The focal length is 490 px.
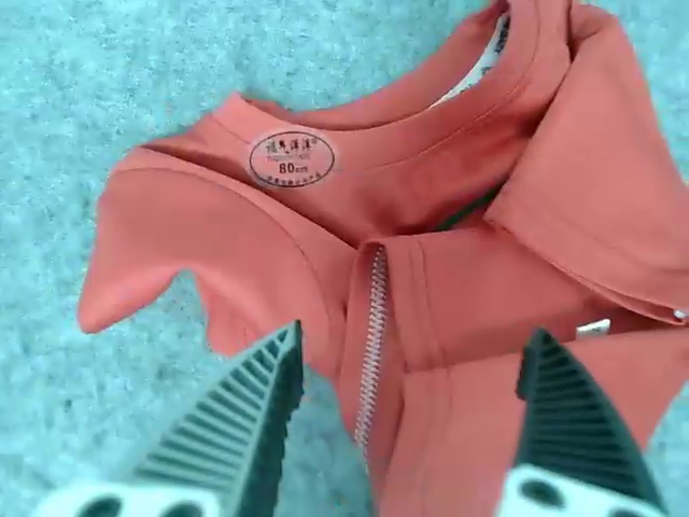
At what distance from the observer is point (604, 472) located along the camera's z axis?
0.079 metres

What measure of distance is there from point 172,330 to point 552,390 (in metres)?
0.153

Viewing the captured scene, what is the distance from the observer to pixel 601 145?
0.192m

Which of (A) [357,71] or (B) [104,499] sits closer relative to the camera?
(B) [104,499]

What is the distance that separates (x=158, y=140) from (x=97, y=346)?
0.090 m

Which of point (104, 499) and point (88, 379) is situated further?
point (88, 379)

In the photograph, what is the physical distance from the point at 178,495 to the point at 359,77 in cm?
18.9

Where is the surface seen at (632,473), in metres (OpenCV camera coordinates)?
(0.047, 0.035, 0.078)

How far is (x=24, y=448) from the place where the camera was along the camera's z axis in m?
0.209

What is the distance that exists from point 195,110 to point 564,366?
0.177 m

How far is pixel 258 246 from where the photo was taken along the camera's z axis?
198mm

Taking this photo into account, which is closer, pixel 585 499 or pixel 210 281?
pixel 585 499

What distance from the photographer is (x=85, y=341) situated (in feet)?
0.672

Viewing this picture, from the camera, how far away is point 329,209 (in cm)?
20.7

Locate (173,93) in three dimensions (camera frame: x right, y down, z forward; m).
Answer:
(-0.070, -0.070, 0.212)

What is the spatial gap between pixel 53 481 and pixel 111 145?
0.147m

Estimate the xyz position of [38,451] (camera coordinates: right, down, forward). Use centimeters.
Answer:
(-12.7, 8.4, 21.0)

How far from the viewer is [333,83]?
0.219m

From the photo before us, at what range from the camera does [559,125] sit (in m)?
0.191

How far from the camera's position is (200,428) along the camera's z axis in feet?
0.295

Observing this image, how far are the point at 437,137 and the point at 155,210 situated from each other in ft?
0.391
